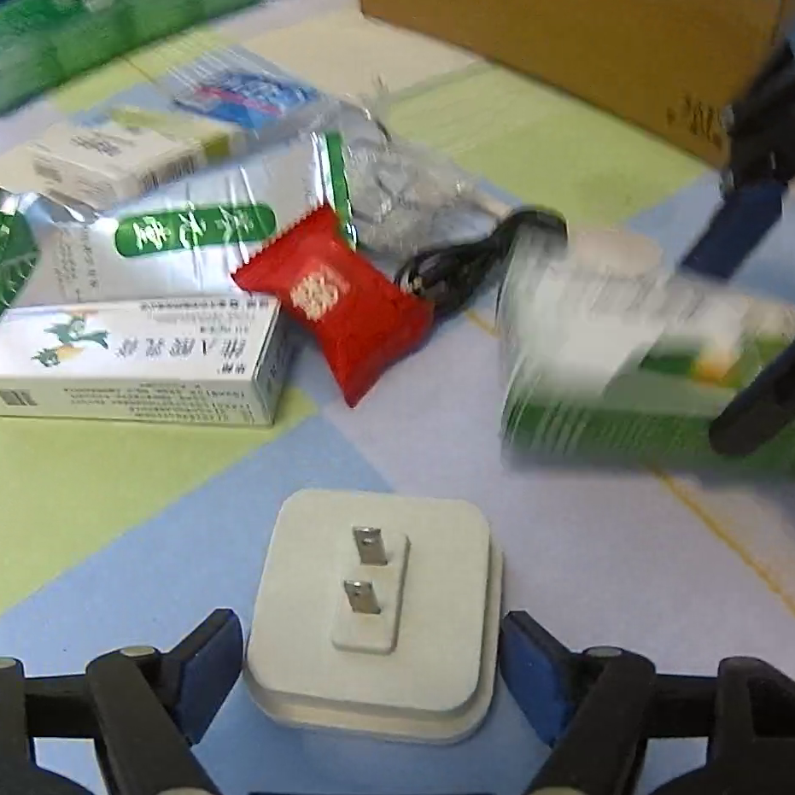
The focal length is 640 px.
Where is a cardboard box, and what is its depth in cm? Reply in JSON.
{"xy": [178, 360], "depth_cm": 20.3}
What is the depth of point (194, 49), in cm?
42.0
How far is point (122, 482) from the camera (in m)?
0.211
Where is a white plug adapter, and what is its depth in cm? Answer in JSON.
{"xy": [377, 595], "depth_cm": 14.5}
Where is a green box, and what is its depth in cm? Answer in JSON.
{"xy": [624, 368], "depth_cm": 16.3}
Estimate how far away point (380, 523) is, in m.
0.157
